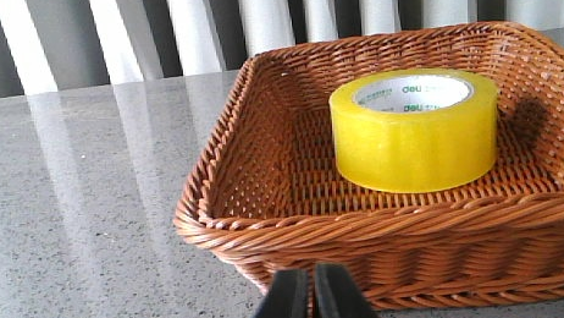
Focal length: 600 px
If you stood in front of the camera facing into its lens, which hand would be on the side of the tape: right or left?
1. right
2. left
2
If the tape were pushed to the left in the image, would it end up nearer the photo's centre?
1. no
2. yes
2
